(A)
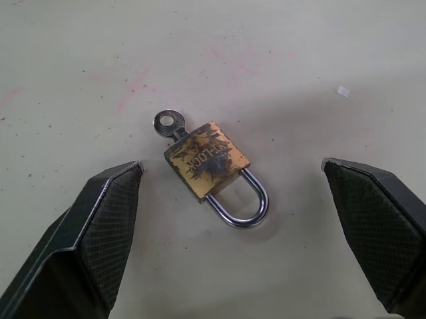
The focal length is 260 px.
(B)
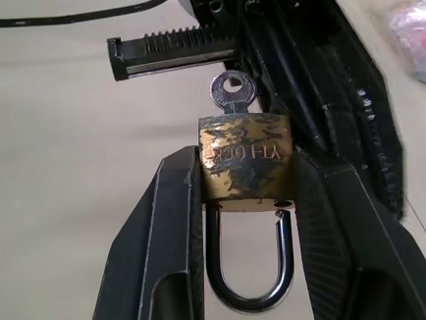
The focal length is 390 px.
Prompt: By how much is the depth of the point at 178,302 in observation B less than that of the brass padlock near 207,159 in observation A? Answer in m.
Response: 0.04 m.

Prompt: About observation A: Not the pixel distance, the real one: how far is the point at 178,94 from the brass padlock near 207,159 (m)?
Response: 0.04 m.

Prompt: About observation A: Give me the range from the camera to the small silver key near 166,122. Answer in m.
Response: 0.12 m.

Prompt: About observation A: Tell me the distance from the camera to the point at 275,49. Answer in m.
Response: 0.13 m.

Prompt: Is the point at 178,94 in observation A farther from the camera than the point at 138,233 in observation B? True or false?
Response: True.

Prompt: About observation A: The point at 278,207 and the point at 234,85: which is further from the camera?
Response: The point at 234,85.

